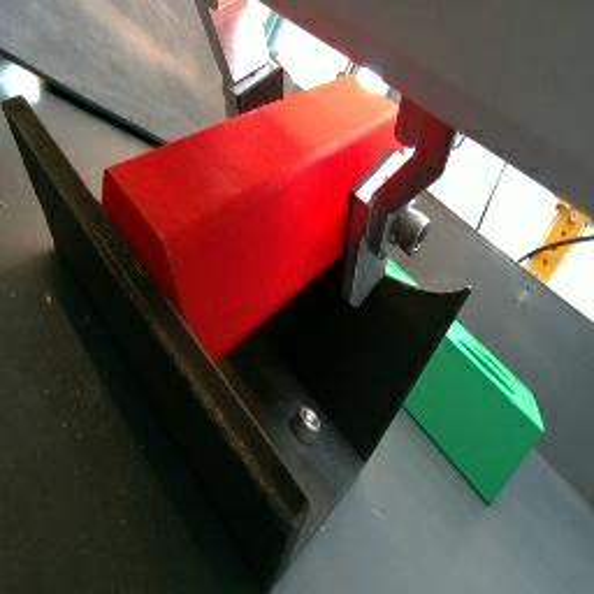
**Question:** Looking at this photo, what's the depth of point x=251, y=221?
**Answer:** Approx. 3.6 inches.

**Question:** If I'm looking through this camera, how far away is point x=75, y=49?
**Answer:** Approx. 10.9 inches.

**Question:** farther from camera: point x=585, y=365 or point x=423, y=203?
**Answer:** Point x=423, y=203.

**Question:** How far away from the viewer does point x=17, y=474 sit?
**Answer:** Approx. 2.9 inches.

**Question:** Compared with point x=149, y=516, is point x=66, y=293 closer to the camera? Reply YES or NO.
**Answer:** NO.

